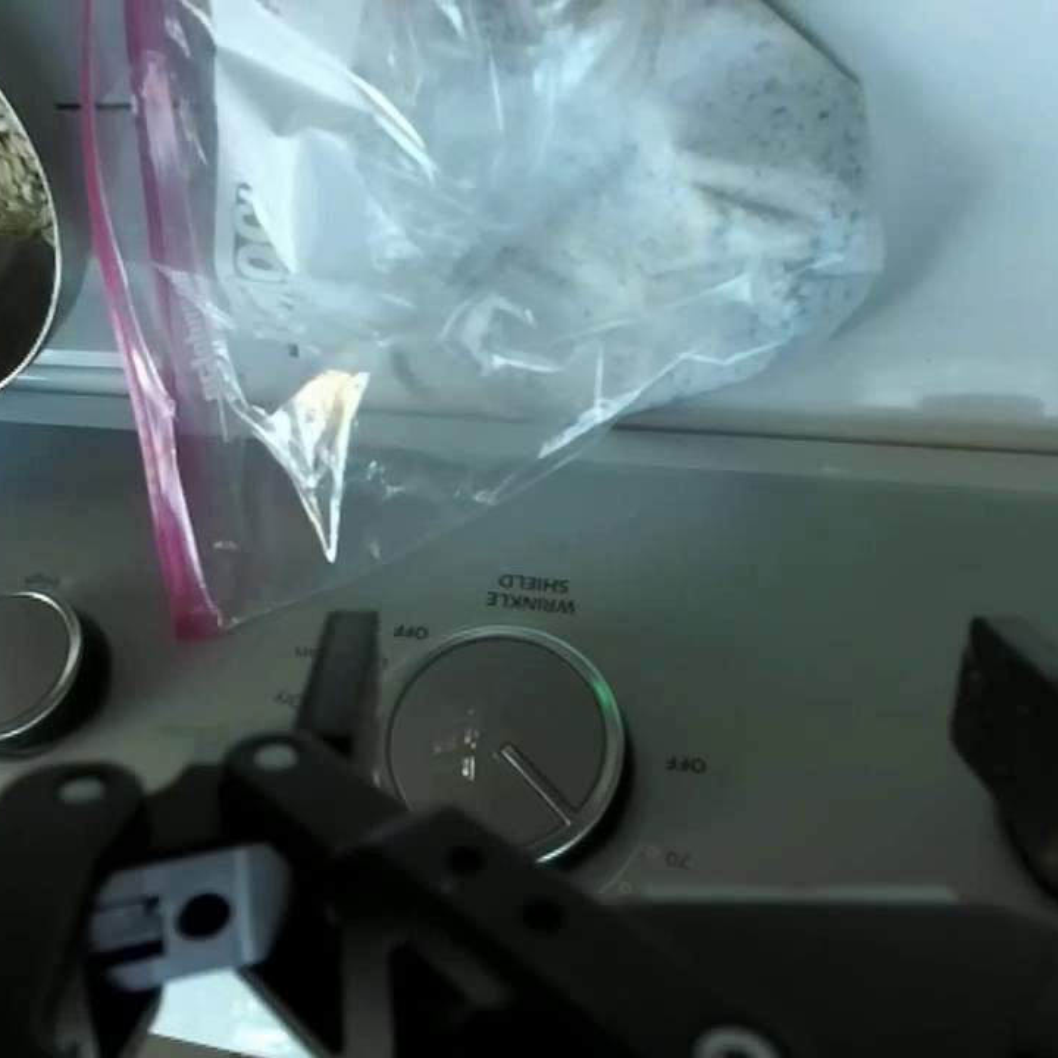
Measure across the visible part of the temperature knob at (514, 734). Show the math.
Real size ≈ 6.2 cm
Opposite edges: (401, 688), (620, 778)
Size in the image = √((620 − 401)² + (778 − 688)²) = 237 px
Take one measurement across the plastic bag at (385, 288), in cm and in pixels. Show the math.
Real size ≈ 21.3 cm
Opposite edges: (113, 321), (876, 229)
Size in the image = √((876 − 113)² + (321 − 229)²) = 769 px
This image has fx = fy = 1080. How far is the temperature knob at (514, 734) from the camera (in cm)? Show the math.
Distance = focal length × real size / size in the image = 1080 × 6.2 / 237 = 28.3 cm
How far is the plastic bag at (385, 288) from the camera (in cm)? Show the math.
Distance = focal length × real size / size in the image = 1080 × 21.3 / 769 = 29.9 cm
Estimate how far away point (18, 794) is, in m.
0.107
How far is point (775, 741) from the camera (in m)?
0.289
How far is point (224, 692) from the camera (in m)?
0.322
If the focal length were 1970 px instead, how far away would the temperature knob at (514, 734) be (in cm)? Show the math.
Distance = focal length × real size / size in the image = 1970 × 6.2 / 237 = 51.5 cm
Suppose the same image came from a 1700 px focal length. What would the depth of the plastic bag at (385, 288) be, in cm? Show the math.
Distance = focal length × real size / size in the image = 1700 × 21.3 / 769 = 47.1 cm
